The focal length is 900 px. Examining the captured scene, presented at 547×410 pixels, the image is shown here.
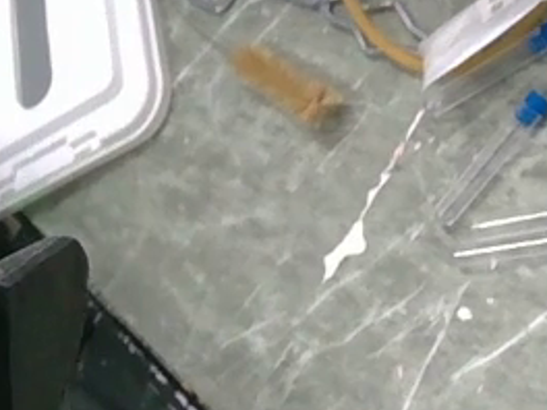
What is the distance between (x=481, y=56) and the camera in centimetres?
47.2

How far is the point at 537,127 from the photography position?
448 mm

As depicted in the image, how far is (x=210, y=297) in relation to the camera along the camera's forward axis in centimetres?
56.1

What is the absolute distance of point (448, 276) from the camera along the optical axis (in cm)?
46.3

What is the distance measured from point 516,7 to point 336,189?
15.1 centimetres

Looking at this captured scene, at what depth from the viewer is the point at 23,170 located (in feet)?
2.183

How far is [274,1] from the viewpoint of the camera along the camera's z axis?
579 mm

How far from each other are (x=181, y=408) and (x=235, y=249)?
100 millimetres

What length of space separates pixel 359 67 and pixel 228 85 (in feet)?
0.331

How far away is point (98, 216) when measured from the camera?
63.8cm

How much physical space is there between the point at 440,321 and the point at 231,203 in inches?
6.50

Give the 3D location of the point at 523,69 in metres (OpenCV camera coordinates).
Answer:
(0.132, -0.071, 0.459)

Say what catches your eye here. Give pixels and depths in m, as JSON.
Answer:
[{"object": "tubes", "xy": [541, 228], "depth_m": 0.436}]

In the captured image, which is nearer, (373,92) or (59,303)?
(59,303)

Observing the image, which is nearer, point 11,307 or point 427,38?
point 11,307

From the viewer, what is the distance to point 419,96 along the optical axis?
1.628 ft

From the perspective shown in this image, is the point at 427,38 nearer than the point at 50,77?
Yes

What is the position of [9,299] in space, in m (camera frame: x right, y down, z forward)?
(-0.036, 0.013, 0.131)
